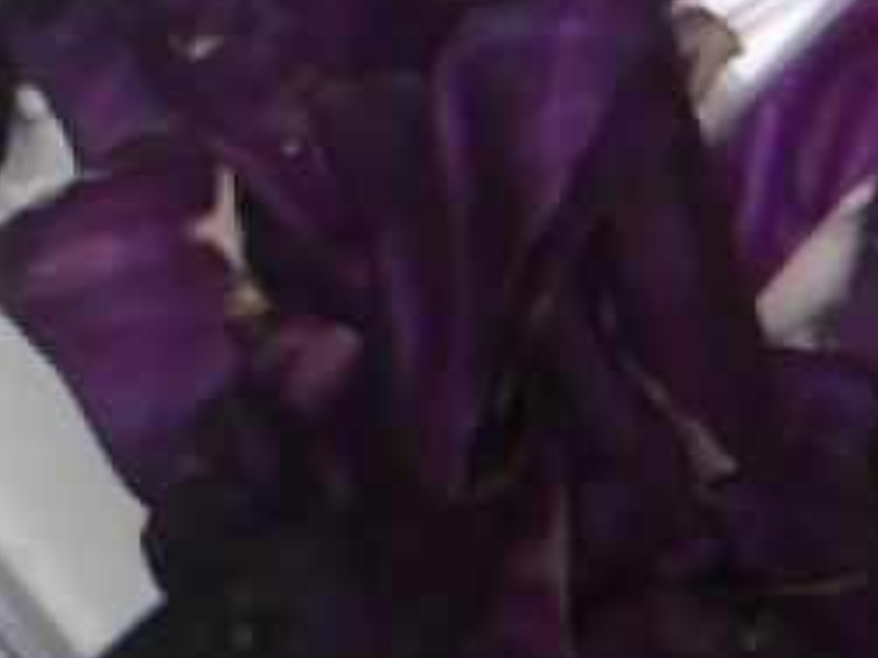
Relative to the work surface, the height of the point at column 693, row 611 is 0.021m.
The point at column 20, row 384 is 0.000m above the work surface.
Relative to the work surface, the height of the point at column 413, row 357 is 0.031m.
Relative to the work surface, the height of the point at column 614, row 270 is 0.026m.
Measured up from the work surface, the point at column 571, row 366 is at 0.027m.
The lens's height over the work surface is 0.185m.
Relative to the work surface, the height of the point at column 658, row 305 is 0.025m.
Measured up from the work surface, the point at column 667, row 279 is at 0.024m.
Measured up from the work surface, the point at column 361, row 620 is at 0.028m.
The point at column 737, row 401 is 0.023m above the work surface.
